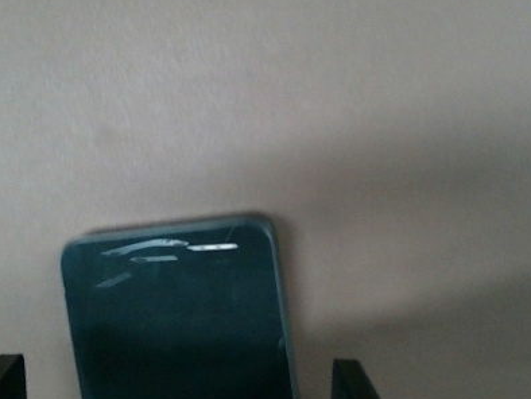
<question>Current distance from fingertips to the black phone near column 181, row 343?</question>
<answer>~0.010 m</answer>
